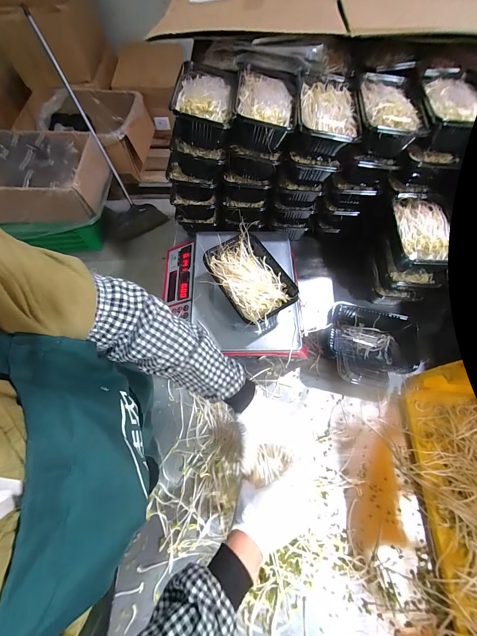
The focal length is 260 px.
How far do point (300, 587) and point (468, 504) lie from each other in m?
0.322

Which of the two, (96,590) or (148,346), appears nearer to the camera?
(96,590)

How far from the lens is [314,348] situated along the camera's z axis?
61.6 centimetres

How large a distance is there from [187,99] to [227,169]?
0.136 m

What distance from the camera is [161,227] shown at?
177.2 cm

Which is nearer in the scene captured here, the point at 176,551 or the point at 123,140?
the point at 176,551

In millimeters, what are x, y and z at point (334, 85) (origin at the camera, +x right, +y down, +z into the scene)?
(195, -472, 529)

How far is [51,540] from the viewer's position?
0.176m

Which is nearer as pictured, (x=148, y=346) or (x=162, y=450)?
(x=148, y=346)

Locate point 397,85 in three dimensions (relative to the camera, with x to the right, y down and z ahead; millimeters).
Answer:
(331, -482, 542)

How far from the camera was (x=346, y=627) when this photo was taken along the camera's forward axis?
42.1 centimetres

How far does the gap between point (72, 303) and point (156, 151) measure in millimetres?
2072

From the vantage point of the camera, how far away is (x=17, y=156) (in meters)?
1.364

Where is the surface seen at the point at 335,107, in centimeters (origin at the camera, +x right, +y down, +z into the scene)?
(18.5, -40.1, 49.7)

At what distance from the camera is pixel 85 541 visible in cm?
19.8

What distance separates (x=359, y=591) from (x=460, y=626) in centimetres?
14.6

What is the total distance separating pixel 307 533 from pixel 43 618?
0.431 metres

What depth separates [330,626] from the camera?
0.419 m

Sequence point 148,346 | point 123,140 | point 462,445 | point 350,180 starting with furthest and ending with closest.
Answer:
1. point 123,140
2. point 350,180
3. point 462,445
4. point 148,346

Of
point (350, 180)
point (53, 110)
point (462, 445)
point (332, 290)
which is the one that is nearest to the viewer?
point (462, 445)

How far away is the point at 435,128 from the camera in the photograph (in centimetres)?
48.1

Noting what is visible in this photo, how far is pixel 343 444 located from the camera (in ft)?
1.745

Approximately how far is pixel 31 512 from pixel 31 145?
1848 mm
